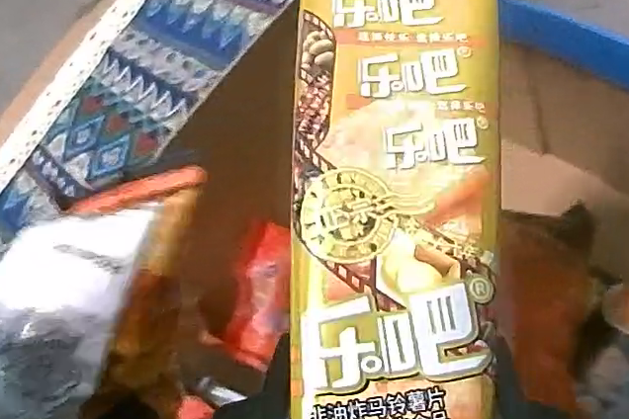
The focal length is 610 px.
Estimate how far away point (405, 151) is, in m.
0.103
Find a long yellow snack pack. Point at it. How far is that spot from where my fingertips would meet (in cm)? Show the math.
Where the fingertips would meet: pixel (397, 371), depth ≈ 12.9 cm
Long yellow snack pack: pixel (398, 61), depth ≈ 10.7 cm
Ahead = object depth - fingertip depth = 10.7 - 12.9 = -2.2 cm
Right of the fingertips ≈ 0.0 cm
Down from the fingertips ≈ -6.2 cm
Total distance = √(ahead² + right² + down²) = √((-2.2)² + 0.0² + (-6.2)²) = 6.6 cm
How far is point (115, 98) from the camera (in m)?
0.441
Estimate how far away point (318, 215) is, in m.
0.101
